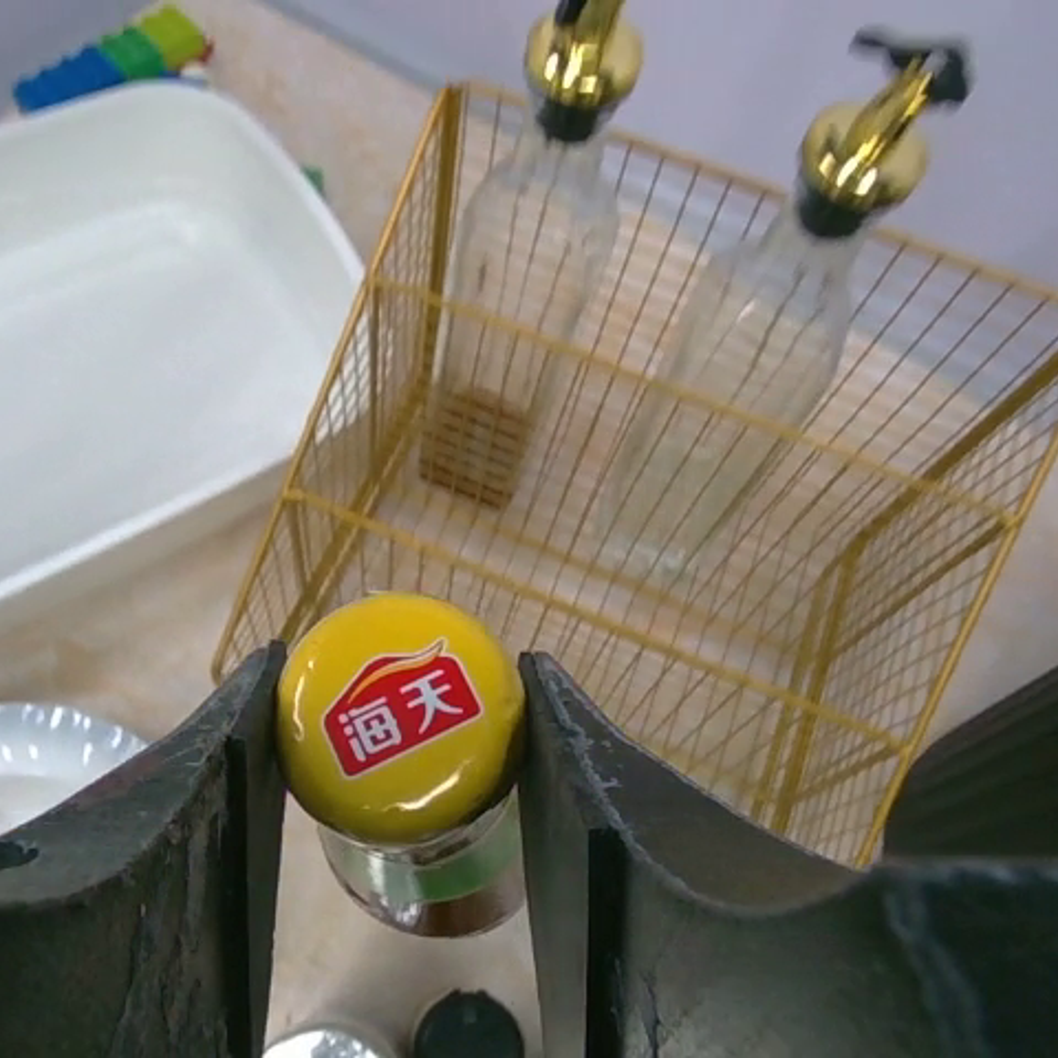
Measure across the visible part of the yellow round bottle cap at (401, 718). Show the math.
True span: about 3.2 cm
Opposite edges: (401, 594), (401, 843)
Span in the image = 843 - 594 = 249 px
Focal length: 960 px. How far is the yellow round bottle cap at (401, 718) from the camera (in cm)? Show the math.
Distance = focal length * true span / span in the image = 960 * 3.2 / 249 = 12.3 cm
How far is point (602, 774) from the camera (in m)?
0.094
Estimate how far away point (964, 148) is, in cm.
52.7
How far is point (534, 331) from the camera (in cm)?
35.9
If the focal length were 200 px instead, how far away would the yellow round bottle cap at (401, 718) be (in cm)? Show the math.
Distance = focal length * true span / span in the image = 200 * 3.2 / 249 = 2.6 cm
